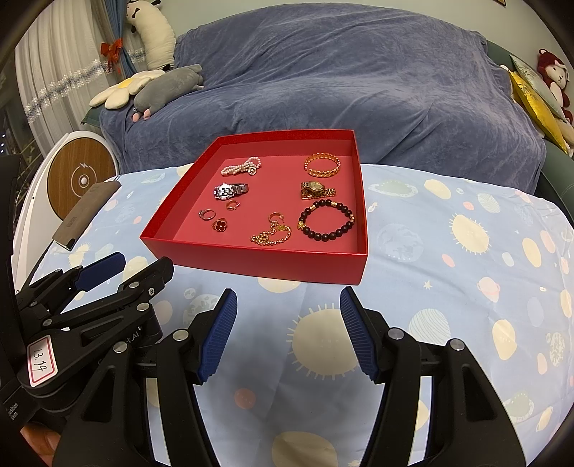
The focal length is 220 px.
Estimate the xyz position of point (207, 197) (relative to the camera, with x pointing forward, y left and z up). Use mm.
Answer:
(322, 122, 54)

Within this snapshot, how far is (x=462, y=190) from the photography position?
0.271m

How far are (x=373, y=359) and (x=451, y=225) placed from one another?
9.98 inches

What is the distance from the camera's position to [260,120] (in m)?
0.715

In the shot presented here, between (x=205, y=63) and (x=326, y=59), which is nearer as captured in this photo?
(x=326, y=59)

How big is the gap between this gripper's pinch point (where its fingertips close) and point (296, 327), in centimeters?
7.1

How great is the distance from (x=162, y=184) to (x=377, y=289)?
401 millimetres

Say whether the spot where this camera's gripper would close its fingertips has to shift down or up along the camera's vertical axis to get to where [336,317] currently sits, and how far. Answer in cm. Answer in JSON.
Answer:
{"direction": "down", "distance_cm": 3.9}

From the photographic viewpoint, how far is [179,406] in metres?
0.042

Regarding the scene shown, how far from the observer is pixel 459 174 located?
60.7 cm

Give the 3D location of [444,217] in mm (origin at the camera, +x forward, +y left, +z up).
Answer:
(240, -209, 21)

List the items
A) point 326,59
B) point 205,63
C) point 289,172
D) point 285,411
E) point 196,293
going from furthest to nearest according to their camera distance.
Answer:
point 205,63 → point 326,59 → point 289,172 → point 196,293 → point 285,411

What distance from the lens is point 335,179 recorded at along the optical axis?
310mm

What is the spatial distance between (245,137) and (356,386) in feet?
1.262

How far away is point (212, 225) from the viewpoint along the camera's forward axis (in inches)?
10.96

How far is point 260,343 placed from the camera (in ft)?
0.577

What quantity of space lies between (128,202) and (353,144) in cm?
42.8

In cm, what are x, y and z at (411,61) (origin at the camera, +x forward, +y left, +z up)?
(70.6, -60.8, 83.9)

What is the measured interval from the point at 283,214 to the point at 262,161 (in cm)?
14.3

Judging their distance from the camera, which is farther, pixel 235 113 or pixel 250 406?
pixel 235 113

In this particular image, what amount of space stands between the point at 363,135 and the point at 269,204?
539 mm

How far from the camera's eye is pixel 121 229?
305mm

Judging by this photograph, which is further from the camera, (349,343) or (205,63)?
(205,63)

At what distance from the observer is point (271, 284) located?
0.704 feet

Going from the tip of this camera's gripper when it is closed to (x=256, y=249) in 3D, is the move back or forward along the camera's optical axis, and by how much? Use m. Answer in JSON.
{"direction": "forward", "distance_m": 0.053}

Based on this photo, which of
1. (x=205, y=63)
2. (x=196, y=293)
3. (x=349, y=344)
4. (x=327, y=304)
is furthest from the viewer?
(x=205, y=63)

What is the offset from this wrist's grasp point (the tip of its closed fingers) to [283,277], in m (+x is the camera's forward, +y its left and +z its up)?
(0.083, 0.005, -0.007)
